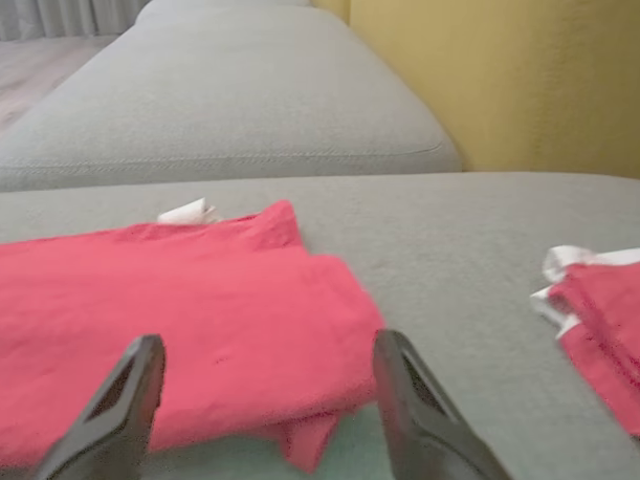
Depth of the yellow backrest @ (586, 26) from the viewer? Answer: I'd estimate 49.7 cm.
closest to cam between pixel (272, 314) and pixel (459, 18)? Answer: Pretty sure it's pixel (272, 314).
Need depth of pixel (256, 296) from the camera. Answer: Approximately 19.8 cm.
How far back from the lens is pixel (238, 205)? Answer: It's 34.3 cm away.
